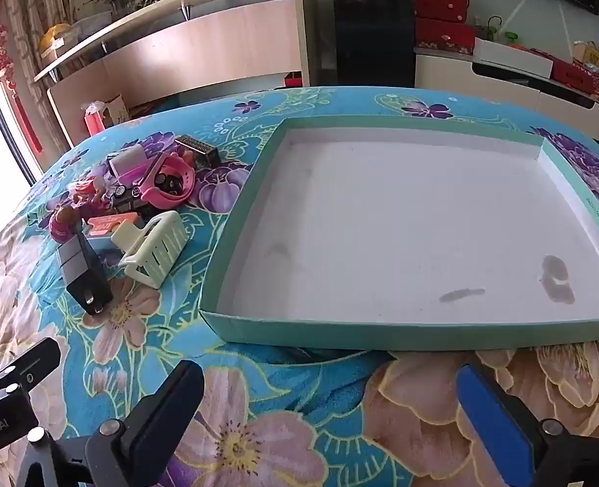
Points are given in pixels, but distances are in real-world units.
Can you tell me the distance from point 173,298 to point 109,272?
0.270ft

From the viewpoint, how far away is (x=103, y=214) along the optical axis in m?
0.277

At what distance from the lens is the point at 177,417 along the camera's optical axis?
0.264 ft

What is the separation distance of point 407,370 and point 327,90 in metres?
0.404

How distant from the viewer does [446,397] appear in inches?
4.68

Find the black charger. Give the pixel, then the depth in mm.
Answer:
(85, 274), 172 mm

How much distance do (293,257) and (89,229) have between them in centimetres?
20.6

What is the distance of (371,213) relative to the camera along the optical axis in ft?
0.708

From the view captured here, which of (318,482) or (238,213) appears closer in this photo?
(318,482)

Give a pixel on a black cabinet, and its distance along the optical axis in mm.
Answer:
(373, 29), 970 mm

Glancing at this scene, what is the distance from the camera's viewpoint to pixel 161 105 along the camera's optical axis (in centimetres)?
149.0

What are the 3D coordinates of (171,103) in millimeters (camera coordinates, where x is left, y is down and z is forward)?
(792, -869, 1584)

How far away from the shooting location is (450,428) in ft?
0.353

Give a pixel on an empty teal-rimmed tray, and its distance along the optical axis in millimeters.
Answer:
(427, 329), 120 millimeters

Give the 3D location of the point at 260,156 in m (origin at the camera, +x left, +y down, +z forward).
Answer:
(0.034, -0.073, 0.245)

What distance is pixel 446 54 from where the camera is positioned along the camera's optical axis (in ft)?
3.469

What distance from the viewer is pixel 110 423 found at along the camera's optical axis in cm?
6.3

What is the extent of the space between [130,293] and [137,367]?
0.217 feet

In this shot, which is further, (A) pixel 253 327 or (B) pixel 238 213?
(B) pixel 238 213

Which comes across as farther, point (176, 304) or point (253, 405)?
point (176, 304)
